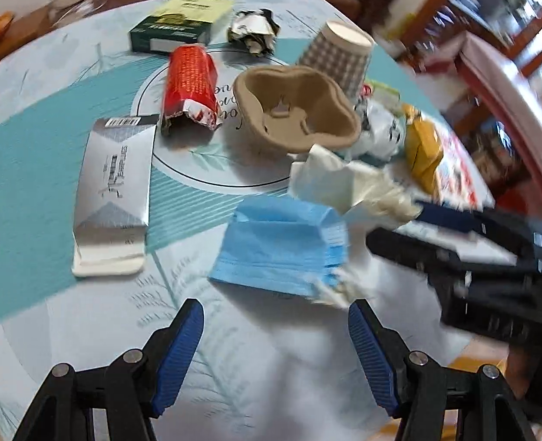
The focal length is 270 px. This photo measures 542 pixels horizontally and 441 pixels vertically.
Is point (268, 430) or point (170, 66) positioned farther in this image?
point (170, 66)

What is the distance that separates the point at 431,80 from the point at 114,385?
246.0 cm

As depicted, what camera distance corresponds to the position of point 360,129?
207mm

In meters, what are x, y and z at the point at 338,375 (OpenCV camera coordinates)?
(0.049, 0.113, 0.169)

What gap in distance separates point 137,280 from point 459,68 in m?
1.111

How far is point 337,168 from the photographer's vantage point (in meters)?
0.148

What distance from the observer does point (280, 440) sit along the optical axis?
0.464 feet

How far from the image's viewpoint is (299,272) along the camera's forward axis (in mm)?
149

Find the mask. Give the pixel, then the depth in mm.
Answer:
(280, 246), 156 mm

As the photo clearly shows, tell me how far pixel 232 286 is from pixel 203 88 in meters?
0.157

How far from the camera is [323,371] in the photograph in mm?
168

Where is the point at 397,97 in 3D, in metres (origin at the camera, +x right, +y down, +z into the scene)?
(0.155, -0.154, 0.282)

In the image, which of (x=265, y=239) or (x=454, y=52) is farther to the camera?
(x=454, y=52)

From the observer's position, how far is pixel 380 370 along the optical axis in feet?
0.249

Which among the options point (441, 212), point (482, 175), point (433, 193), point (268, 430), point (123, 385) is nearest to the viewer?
point (123, 385)

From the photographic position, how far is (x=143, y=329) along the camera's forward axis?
5.98 inches

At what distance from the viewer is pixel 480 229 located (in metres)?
0.144

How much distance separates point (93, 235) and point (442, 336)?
30.4 cm
